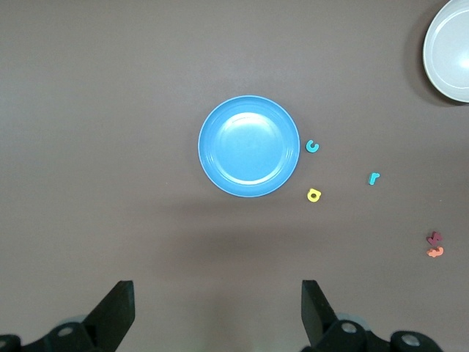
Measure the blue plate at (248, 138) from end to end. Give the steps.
Physical span ~ 19.8 cm
Endpoints: (249, 95), (249, 196)
Apparent span = 196 - 95 = 101 px
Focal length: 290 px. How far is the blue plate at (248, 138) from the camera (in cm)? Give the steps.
Distance = focal length * physical span / apparent span = 290 * 19.8 / 101 = 56.9 cm
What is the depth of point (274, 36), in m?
0.54
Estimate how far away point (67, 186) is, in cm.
60.5
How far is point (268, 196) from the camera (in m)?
0.59
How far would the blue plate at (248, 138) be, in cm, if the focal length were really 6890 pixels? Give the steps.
Distance = focal length * physical span / apparent span = 6890 * 19.8 / 101 = 1350.7 cm
